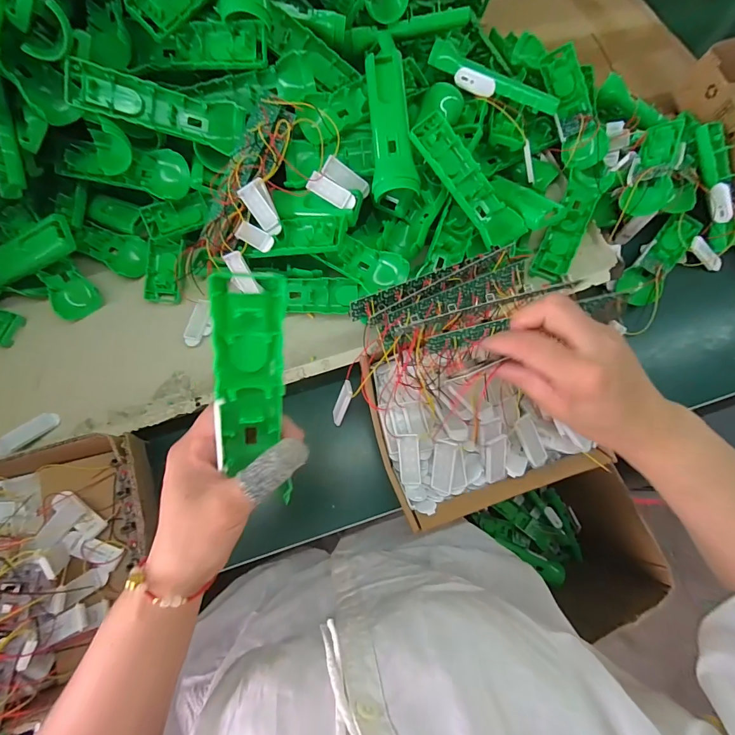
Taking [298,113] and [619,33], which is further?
[619,33]

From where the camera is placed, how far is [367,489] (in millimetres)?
535

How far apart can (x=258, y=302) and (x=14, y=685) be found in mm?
339

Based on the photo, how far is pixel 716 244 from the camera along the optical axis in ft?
1.578

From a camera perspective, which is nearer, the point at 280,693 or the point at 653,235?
the point at 280,693

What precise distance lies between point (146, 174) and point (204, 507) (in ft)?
1.281

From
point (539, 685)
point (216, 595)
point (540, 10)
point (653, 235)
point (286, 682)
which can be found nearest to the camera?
point (539, 685)

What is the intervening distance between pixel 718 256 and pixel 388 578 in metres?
0.562

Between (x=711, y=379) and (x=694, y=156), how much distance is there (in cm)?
27.5

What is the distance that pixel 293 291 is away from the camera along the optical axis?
44.1cm

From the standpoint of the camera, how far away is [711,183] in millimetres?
458

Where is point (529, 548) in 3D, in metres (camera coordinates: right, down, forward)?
(0.343, 0.382, 0.799)

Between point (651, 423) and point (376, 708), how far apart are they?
232 millimetres

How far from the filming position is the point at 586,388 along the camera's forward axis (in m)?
0.229

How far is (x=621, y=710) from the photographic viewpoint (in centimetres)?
18.5

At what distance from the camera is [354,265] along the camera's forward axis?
42.2 cm

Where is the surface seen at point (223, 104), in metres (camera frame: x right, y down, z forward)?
(-0.151, -0.275, 0.394)

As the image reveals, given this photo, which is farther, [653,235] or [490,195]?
[653,235]

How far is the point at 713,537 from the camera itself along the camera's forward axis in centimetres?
24.4

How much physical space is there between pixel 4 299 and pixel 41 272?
68mm

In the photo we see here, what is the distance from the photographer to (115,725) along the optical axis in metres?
0.209

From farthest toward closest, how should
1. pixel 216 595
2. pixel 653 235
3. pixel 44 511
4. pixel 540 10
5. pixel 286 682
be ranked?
pixel 540 10 > pixel 653 235 > pixel 216 595 > pixel 44 511 > pixel 286 682

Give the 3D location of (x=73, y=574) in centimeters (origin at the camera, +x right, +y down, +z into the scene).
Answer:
(-26.3, 18.4, 33.7)
